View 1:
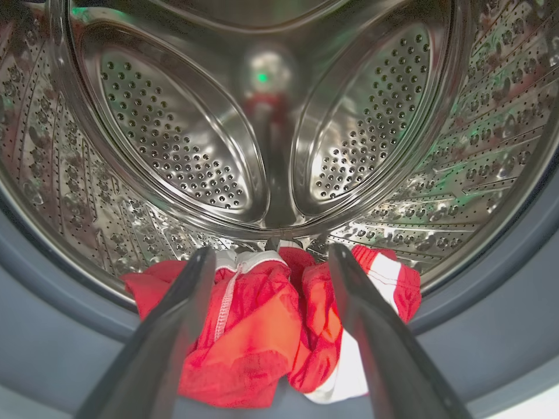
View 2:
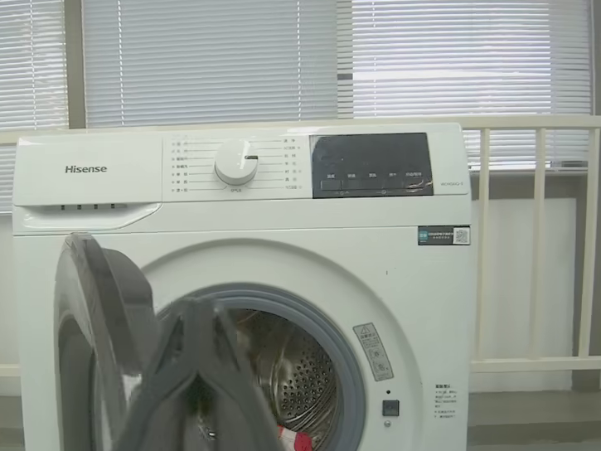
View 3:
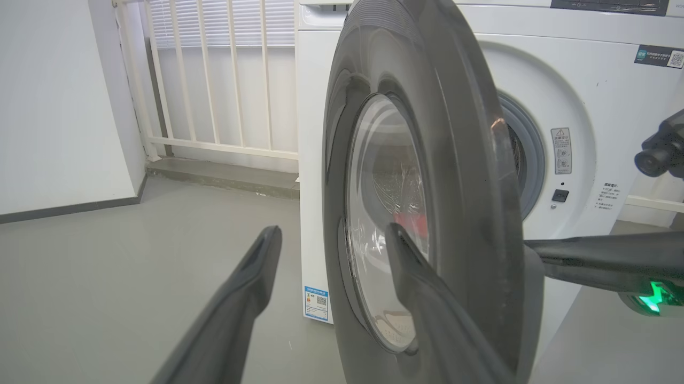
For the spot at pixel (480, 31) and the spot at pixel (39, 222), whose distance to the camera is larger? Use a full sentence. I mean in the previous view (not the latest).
Comparing the spot at pixel (480, 31) with the spot at pixel (39, 222), the object at greater depth is the spot at pixel (480, 31).
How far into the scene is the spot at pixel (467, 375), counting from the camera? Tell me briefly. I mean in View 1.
The spot at pixel (467, 375) sits 5.4 inches from the camera.
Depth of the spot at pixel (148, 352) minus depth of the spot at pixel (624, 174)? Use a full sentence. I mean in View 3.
Along the depth axis, the spot at pixel (148, 352) lies beyond the spot at pixel (624, 174) by 9.8 inches.
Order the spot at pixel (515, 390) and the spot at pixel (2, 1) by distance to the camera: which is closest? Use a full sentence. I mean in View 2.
Of the spot at pixel (515, 390) and the spot at pixel (2, 1), the one in front from the camera's view is the spot at pixel (2, 1).
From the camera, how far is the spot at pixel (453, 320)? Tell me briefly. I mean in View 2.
The spot at pixel (453, 320) sits 21.4 inches from the camera.
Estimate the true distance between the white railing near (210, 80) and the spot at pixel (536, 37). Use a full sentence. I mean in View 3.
The straight-line distance between the white railing near (210, 80) and the spot at pixel (536, 37) is 60.6 inches.
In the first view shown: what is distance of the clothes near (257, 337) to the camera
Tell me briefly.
The clothes near (257, 337) sit 6.3 inches from the camera.
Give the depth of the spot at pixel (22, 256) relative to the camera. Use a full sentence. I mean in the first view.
Measured from the camera, the spot at pixel (22, 256) is 6.4 inches away.
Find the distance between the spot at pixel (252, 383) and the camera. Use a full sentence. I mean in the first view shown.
The estimated depth of the spot at pixel (252, 383) from the camera is 6.0 inches.
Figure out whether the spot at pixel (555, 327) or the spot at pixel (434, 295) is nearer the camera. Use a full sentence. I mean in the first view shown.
Depth-wise, of the spot at pixel (434, 295) and the spot at pixel (555, 327), the nearer is the spot at pixel (555, 327).
